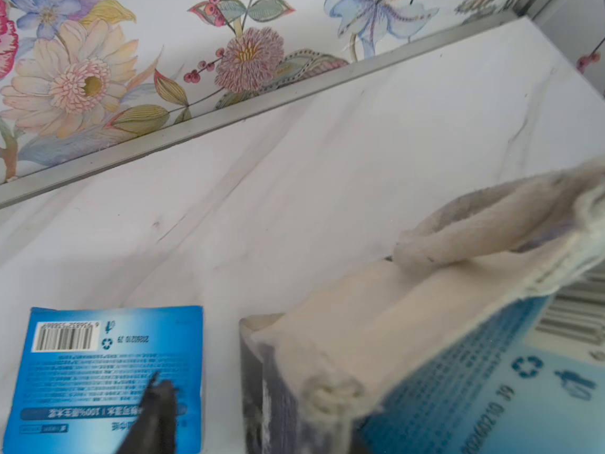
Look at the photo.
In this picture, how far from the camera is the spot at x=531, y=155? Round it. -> 0.48 meters
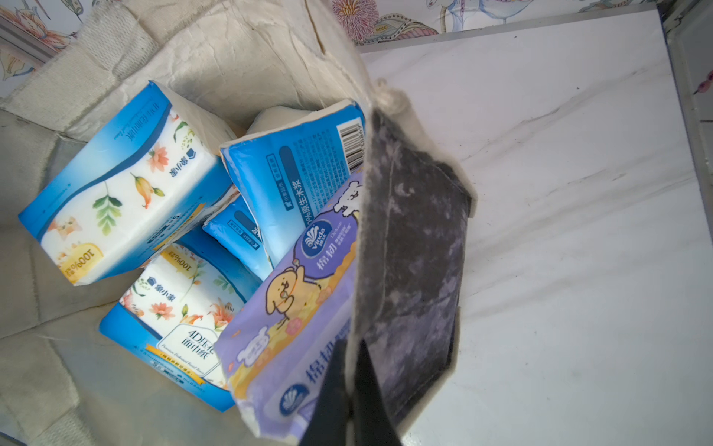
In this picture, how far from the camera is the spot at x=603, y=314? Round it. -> 0.28 meters
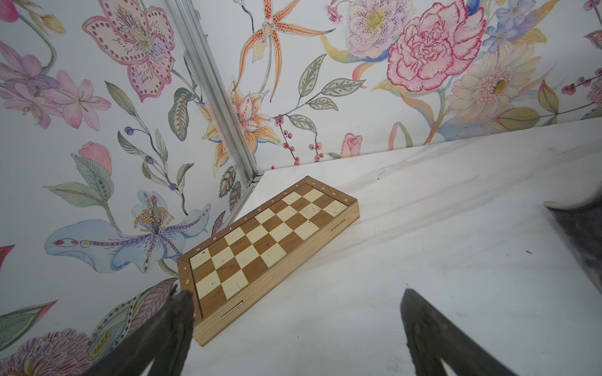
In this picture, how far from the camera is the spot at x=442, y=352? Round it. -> 0.07 meters
